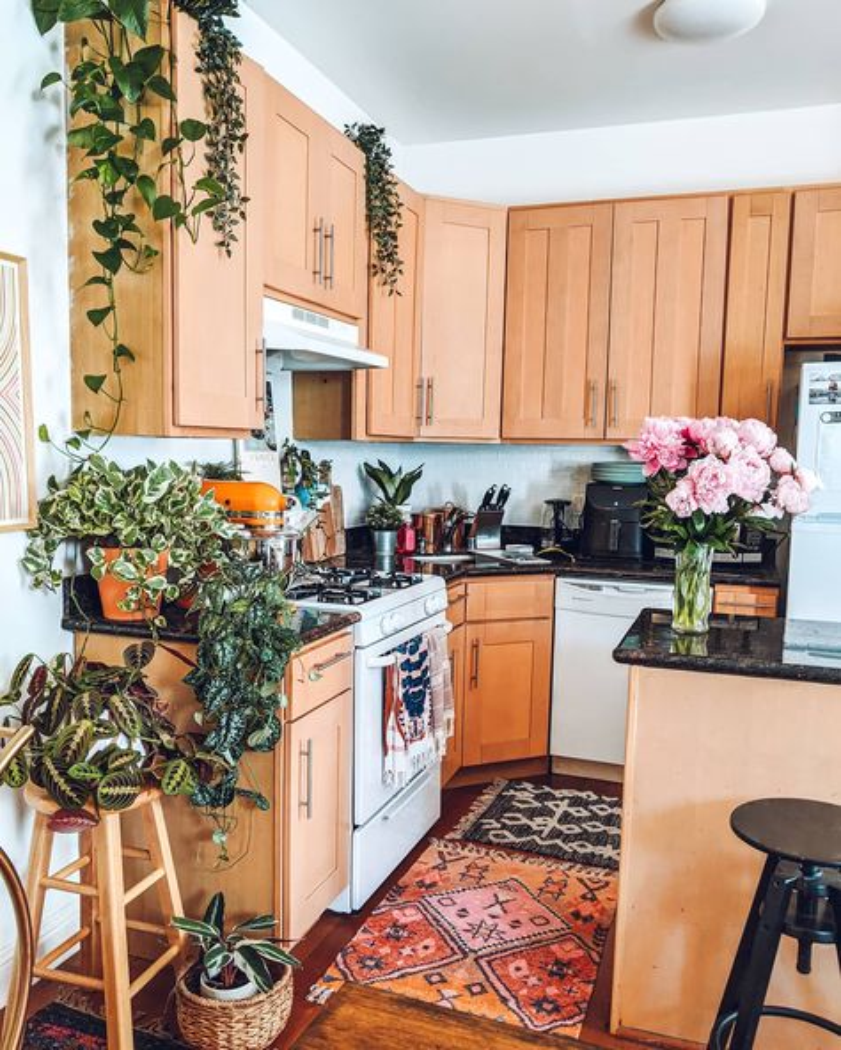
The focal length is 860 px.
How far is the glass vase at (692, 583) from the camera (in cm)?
212.9
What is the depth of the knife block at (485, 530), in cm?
409.8
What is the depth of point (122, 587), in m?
2.270
